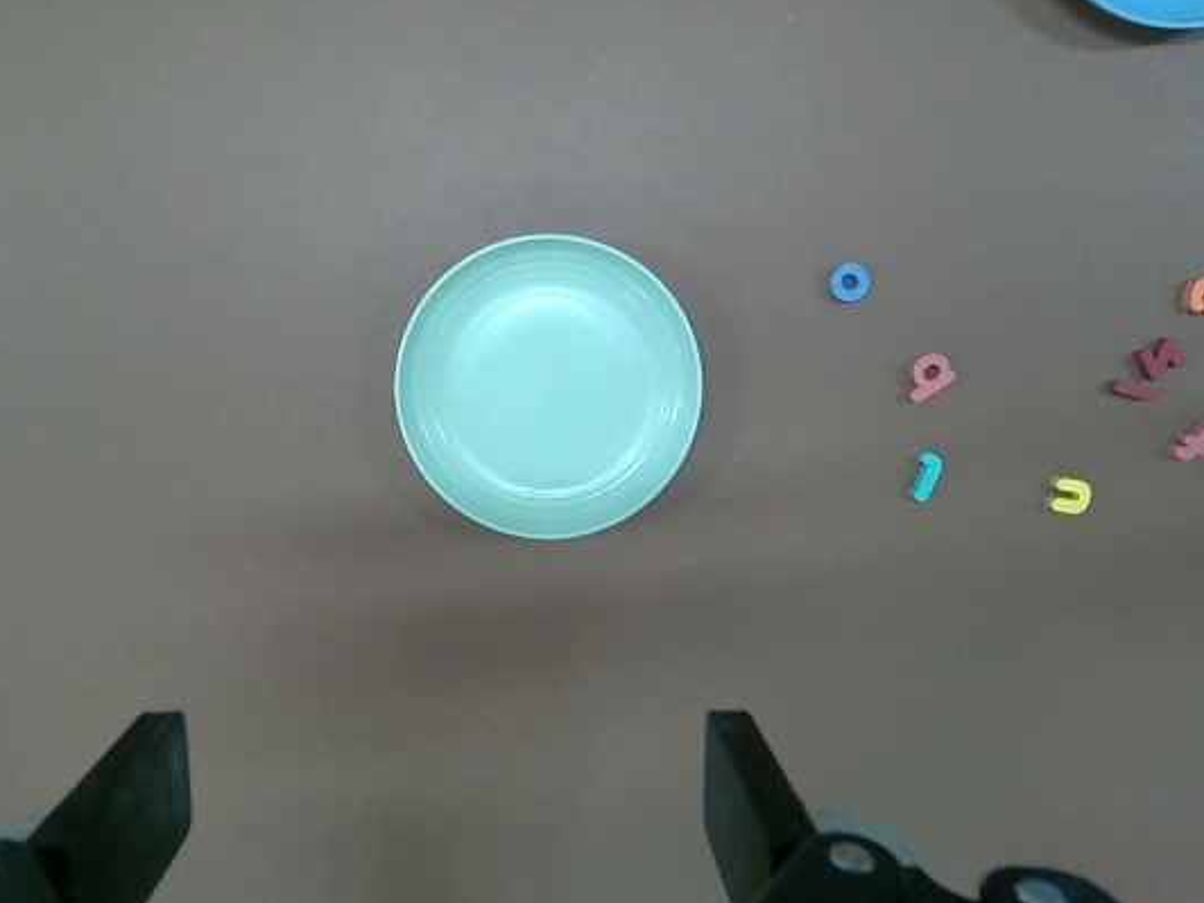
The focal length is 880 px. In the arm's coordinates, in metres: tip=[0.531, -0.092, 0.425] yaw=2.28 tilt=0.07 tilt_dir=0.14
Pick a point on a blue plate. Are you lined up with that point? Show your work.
Blue plate: pixel (551, 379)
Where the gripper would land: (513, 400)
Error right in the image ≈ 0.025 m
Error up in the image ≈ 0.014 m
Image right, in the arm's axes = (cos(yaw), sin(yaw)) = (cos(2.28), sin(2.28)) = (-0.651, 0.759)
Image up, in the arm's axes = (-sin(yaw), cos(yaw)) = (-0.759, -0.651)
Move = error right × image right + error up × image up = 0.025 × (-0.651, 0.759) + 0.014 × (-0.759, -0.651) = (-0.027, 0.010) m
Target = tip + move = (0.531, -0.092) + (-0.027, 0.010) = (0.504, -0.082) m
Distance to move = √((-0.027)² + 0.010²) = 0.029 m
Lined up (within 0.02 m)? 0.029 ≥ 0.02, so no
